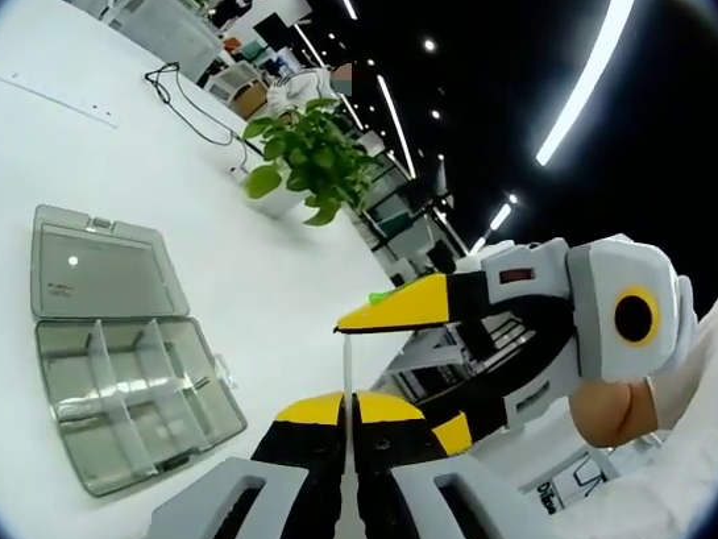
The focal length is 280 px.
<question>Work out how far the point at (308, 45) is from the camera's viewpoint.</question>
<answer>418.8 cm</answer>
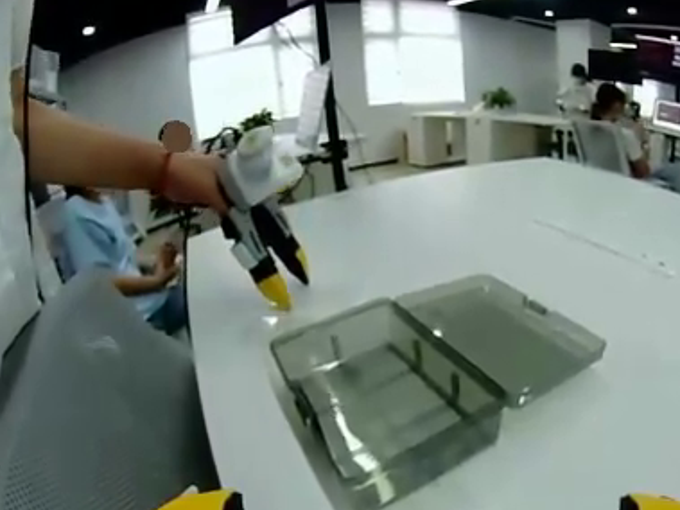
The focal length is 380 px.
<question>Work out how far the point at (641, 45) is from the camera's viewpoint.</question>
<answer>174.2 cm</answer>
